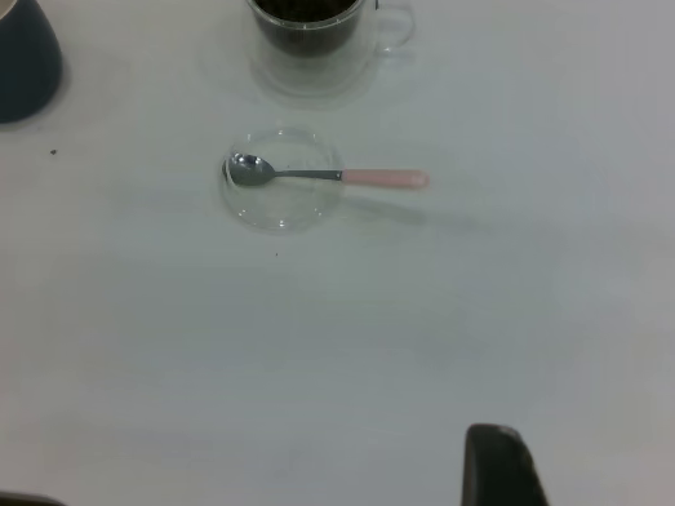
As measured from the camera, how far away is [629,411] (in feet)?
1.565

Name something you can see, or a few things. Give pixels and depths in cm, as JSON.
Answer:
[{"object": "spoon", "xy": [340, 176], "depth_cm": 55.4}, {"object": "lid", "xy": [284, 195], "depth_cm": 55.0}]

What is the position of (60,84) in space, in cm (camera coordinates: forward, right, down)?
(59.5, -21.0, -12.8)

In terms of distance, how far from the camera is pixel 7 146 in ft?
1.863

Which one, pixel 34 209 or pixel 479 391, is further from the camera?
pixel 34 209

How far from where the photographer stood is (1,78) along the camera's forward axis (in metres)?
0.538

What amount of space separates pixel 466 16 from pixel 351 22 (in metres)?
0.124

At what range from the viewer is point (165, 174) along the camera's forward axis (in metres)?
0.557

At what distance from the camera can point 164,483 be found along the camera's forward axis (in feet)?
1.489

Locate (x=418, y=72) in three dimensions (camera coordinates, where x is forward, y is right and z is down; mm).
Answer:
(603, 62, -137)

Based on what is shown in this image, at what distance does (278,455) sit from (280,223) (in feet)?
0.522

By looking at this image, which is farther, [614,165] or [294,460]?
[614,165]

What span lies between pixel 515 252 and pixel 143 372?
254 mm

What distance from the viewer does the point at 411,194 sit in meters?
0.551

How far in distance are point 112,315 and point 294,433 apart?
0.142 metres

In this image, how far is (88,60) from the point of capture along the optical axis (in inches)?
23.91

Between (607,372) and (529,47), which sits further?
(529,47)

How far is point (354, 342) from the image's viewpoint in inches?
19.56
